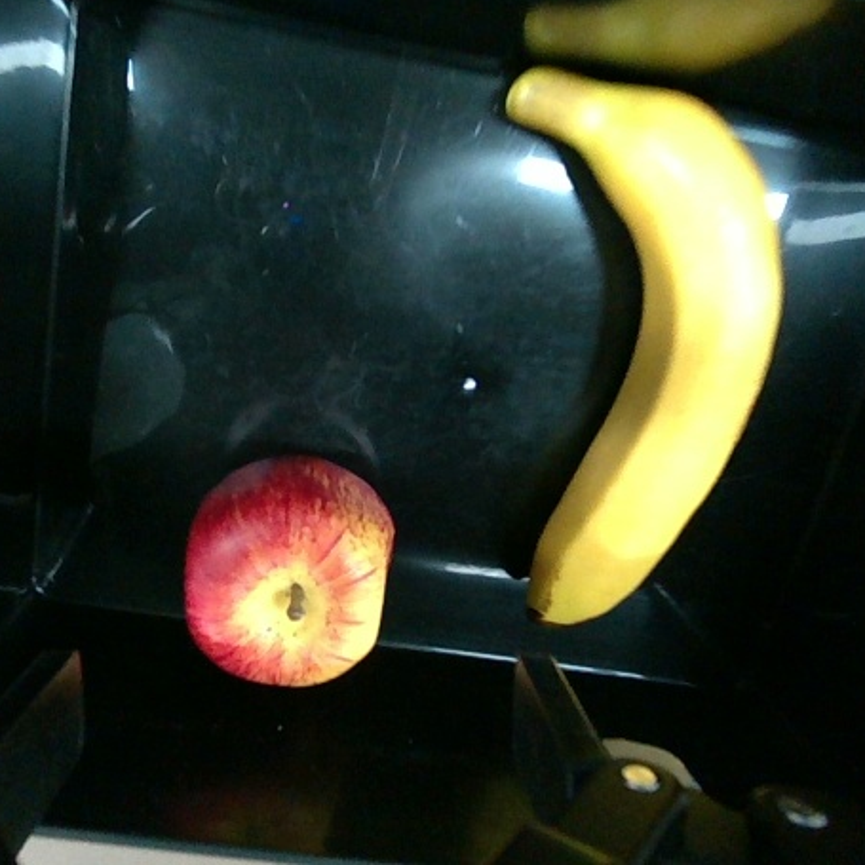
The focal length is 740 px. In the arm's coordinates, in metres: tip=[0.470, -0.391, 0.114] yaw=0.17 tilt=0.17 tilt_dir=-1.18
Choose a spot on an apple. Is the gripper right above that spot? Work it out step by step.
Apple: pixel (289, 569)
Going straight down, the gripper lands at: (302, 580)
Error right in the picture ≈ -0.003 m
Error up in the picture ≈ 0.004 m
Picture right, in the arm's axes = (cos(yaw), sin(yaw)) = (cos(0.17), sin(0.17)) = (0.986, 0.169)
Picture up, in the arm's axes = (-sin(yaw), cos(yaw)) = (-0.169, 0.986)
Move = error right × picture right + error up × picture up = -0.003 × (0.986, 0.169) + 0.004 × (-0.169, 0.986) = (-0.004, 0.003) m
Goal = tip + move = (0.470, -0.391) + (-0.004, 0.003) = (0.466, -0.388) m
Distance to move = √((-0.004)² + 0.003²) = 0.005 m
Lined up (within 0.02 m)? 0.005 < 0.02, so yes
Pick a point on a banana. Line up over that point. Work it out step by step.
Banana: pixel (672, 331)
Going straight down, the gripper lands at: (302, 580)
Error right in the picture ≈ 0.120 m
Error up in the picture ≈ 0.067 m
Picture right, in the arm's axes = (cos(yaw), sin(yaw)) = (cos(0.17), sin(0.17)) = (0.986, 0.169)
Picture up, in the arm's axes = (-sin(yaw), cos(yaw)) = (-0.169, 0.986)
Move = error right × picture right + error up × picture up = 0.120 × (0.986, 0.169) + 0.067 × (-0.169, 0.986) = (0.107, 0.086) m
Goal = tip + move = (0.470, -0.391) + (0.107, 0.086) = (0.577, -0.305) m
Distance to move = √(0.107² + 0.086²) = 0.137 m
Lined up before moving (within 0.02 m)? 0.137 ≥ 0.02, so no
